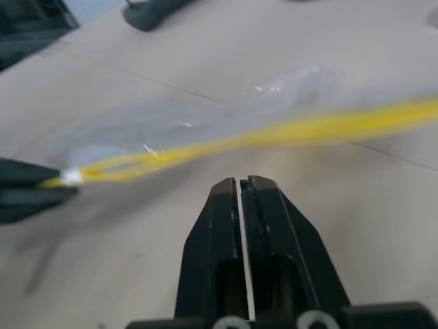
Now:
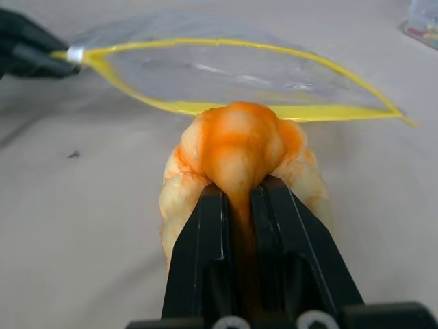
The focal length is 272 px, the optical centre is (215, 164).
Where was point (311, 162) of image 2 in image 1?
moved
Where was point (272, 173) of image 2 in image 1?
moved
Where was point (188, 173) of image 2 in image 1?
moved
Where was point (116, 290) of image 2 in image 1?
out of view
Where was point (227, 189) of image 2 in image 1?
moved
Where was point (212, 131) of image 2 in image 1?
moved
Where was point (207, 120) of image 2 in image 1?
moved
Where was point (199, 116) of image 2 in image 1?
moved
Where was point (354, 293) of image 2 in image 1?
on the gripper
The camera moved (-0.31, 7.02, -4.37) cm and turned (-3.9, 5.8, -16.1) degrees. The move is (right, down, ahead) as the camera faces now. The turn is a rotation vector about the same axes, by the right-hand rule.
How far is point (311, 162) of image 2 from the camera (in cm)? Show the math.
In image 1: it moved, so can't triangulate
Depth by eye ~ 10.0 cm
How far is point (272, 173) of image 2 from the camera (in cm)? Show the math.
In image 1: it moved, so can't triangulate
Depth by eye ~ 9.1 cm
